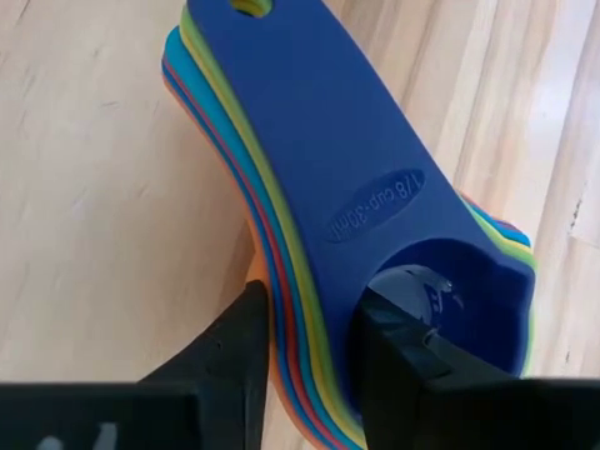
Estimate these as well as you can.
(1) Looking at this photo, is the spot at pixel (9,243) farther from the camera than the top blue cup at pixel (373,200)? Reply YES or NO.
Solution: YES.
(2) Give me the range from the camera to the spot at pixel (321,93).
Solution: 8.7cm.
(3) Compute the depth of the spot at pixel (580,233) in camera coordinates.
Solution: 21.5cm.
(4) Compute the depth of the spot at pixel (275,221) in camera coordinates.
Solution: 8.7cm.
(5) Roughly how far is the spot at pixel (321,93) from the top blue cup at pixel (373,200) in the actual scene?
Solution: 2.6cm.
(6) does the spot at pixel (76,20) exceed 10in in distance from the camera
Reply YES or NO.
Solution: NO.
